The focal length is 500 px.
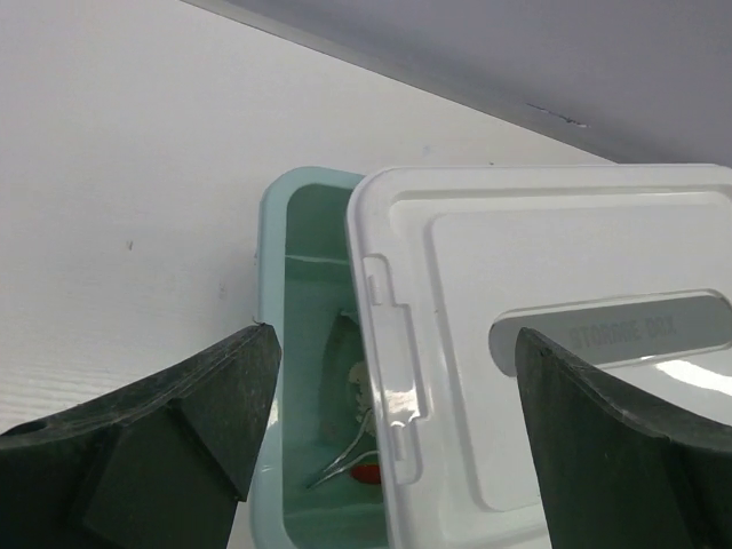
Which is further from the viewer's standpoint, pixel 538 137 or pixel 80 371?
pixel 538 137

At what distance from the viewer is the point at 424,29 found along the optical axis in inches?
20.69

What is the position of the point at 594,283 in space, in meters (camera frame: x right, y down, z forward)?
(0.124, 0.005, 0.258)

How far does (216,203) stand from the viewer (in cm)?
41.8

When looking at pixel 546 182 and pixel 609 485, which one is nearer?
pixel 609 485

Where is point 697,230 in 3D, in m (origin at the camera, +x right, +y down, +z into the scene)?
(0.198, -0.026, 0.278)

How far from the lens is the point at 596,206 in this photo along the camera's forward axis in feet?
0.894

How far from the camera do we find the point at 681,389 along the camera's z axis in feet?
0.809

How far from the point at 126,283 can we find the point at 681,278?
0.368 m

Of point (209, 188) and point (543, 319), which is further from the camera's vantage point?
point (209, 188)

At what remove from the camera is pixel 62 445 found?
0.064 meters

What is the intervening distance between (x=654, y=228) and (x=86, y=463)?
295 millimetres

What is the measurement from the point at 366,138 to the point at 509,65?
0.676 ft

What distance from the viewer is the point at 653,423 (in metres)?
0.072

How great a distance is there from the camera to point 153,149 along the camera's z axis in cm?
41.3

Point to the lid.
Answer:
(582, 344)

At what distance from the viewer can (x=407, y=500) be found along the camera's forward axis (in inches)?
8.22

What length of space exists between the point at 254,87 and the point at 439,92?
20.9 cm
